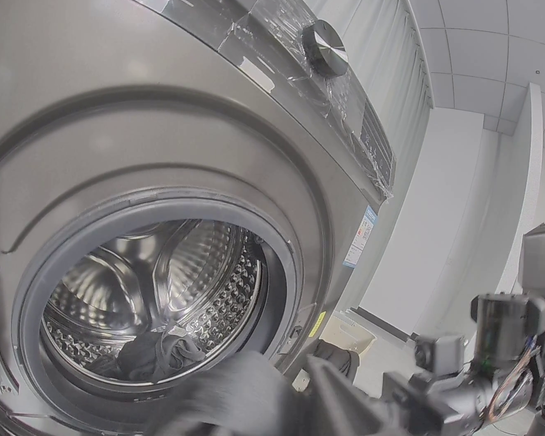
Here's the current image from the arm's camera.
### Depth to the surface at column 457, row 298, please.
Depth: 1.755 meters.

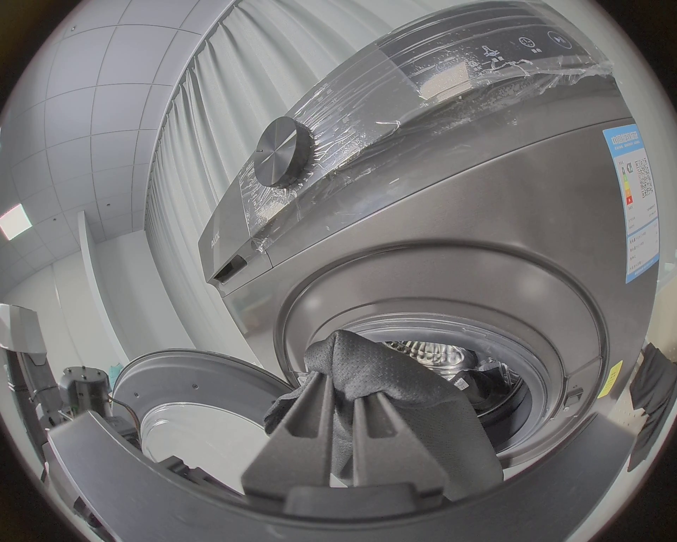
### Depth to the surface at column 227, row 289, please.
Depth: 0.291 meters.

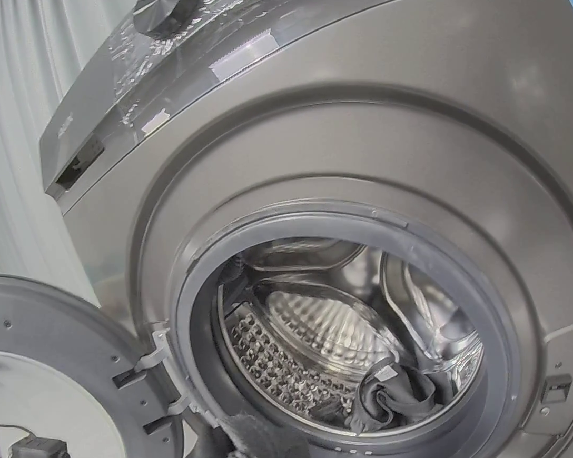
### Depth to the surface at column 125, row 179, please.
Depth: 0.234 meters.

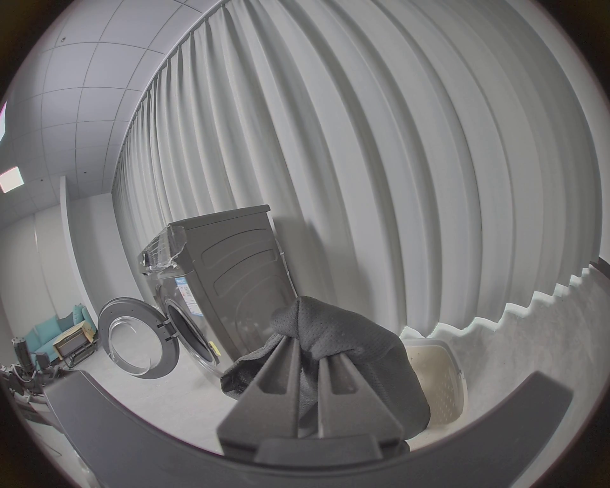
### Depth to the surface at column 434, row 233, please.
Depth: 0.574 meters.

